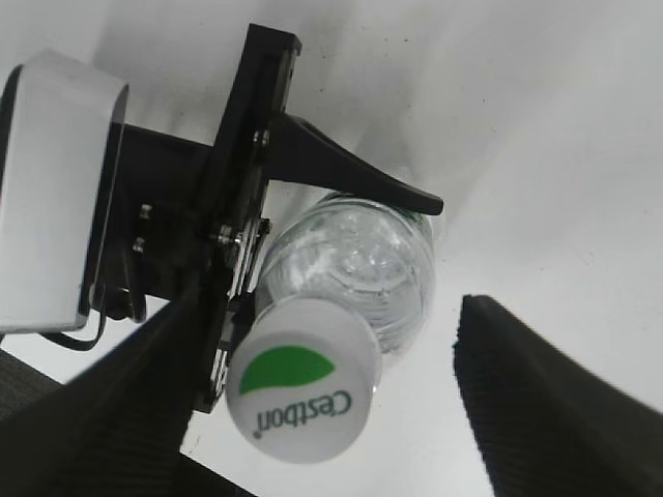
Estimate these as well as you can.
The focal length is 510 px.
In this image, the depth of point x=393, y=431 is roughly 0.317 metres.
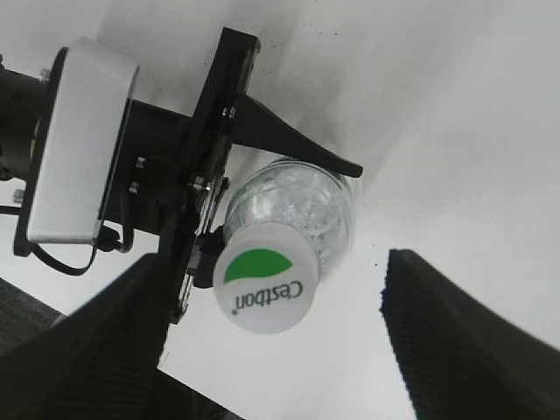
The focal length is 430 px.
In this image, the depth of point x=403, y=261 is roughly 0.108 metres.
